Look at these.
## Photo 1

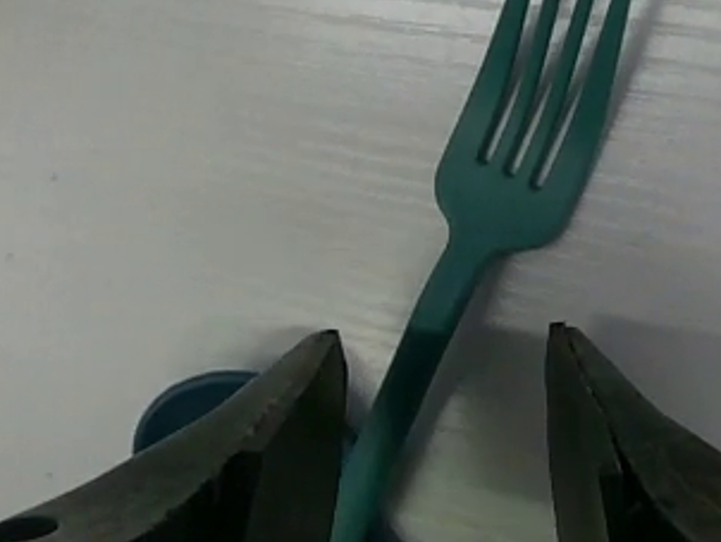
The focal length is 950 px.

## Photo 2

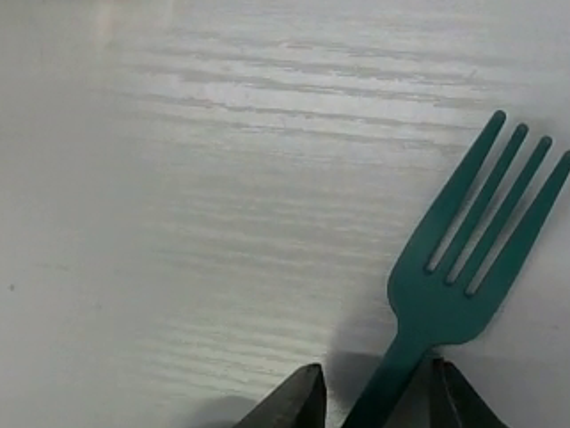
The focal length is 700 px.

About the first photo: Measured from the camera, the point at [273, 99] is 6.7 in away.
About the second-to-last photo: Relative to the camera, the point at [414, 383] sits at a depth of 6.3 in.
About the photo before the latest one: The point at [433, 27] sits 6.0 in from the camera.
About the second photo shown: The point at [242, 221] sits 6.2 in from the camera.
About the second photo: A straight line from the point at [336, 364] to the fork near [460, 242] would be 1.5 in long.
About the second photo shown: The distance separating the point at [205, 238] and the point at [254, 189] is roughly 0.7 in.
